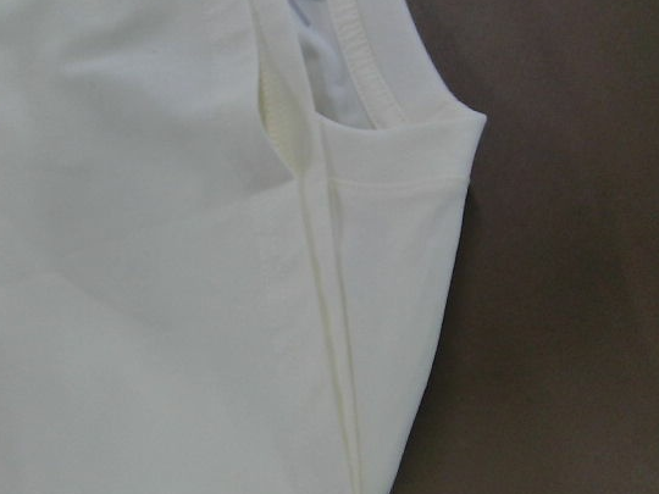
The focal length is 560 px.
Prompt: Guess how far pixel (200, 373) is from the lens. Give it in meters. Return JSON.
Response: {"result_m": 0.225}

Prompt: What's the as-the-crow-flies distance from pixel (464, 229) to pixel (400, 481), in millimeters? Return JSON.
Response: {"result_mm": 99}

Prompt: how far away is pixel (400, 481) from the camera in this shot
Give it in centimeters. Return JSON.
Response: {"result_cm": 21.7}

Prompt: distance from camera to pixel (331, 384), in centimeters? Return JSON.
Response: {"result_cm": 19.5}

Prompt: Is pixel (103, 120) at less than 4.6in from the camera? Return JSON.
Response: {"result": false}

